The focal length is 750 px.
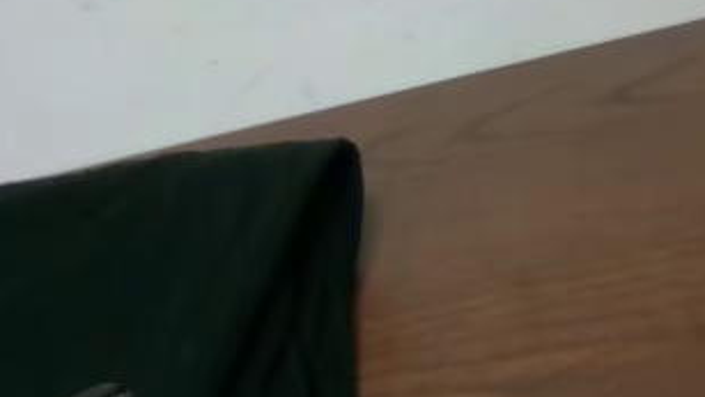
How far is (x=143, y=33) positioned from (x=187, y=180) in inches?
9.74

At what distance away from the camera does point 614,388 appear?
30.2cm

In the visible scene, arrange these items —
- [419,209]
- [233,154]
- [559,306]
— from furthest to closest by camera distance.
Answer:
[419,209]
[233,154]
[559,306]

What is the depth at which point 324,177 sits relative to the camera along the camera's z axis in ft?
1.256

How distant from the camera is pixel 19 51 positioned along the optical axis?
0.597m

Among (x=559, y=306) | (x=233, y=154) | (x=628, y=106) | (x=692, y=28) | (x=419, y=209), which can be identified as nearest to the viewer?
(x=559, y=306)

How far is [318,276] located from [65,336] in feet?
0.346

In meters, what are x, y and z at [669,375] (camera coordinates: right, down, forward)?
(0.132, 0.075, 0.298)

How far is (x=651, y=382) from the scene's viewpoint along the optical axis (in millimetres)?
298

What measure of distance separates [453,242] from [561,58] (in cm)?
24.7

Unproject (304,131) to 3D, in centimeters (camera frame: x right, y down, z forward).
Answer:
(-3.5, -5.2, 59.4)

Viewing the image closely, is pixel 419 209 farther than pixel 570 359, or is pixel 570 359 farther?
pixel 419 209

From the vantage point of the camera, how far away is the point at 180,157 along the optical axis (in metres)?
0.410

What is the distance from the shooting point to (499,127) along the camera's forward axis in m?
0.519

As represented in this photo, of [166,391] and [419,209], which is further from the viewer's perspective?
[419,209]

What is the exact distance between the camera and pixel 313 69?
60.4cm

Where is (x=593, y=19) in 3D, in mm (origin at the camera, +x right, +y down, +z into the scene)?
(196, -147, 581)

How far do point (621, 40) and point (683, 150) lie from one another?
0.192 meters

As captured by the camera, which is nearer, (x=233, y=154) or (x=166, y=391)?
(x=166, y=391)

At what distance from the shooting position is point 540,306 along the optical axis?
0.357m

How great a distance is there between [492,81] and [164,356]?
378mm

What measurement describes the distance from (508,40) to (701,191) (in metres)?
0.243

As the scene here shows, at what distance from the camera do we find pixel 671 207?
1.277ft
